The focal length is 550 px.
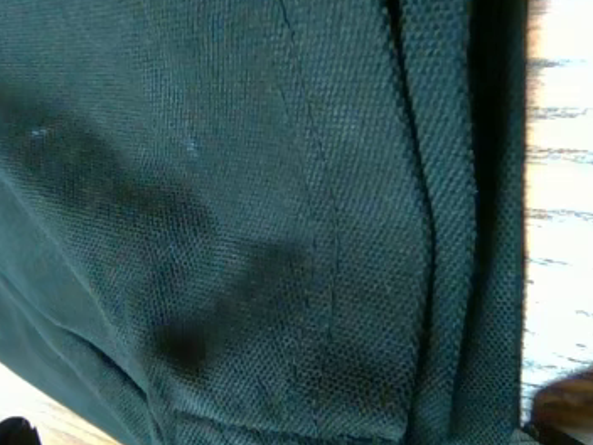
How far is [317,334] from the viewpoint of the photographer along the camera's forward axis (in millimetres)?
88

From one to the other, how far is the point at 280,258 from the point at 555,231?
43 mm

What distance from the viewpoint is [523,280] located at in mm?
90

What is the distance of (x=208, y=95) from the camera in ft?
0.307

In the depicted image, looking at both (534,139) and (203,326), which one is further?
(203,326)

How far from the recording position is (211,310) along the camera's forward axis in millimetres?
100

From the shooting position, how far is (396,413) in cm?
8.2

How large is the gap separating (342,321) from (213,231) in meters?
0.032

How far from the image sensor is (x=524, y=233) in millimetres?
85

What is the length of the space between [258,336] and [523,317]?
4.5 cm

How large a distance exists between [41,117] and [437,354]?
10.1 cm

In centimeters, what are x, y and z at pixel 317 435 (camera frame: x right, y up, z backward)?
(0.3, -3.5, -8.8)

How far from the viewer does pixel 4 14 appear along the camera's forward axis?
0.123m

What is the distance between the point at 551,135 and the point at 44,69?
0.105m

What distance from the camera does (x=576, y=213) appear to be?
80mm

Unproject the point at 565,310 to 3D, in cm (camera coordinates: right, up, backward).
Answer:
(4.2, -1.4, -8.7)

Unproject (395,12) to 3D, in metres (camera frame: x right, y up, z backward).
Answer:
(0.012, 0.026, -0.070)

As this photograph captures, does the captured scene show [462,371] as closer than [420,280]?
No

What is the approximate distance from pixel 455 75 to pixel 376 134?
1.2cm

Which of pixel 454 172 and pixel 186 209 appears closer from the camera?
pixel 454 172

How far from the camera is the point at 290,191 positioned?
89mm
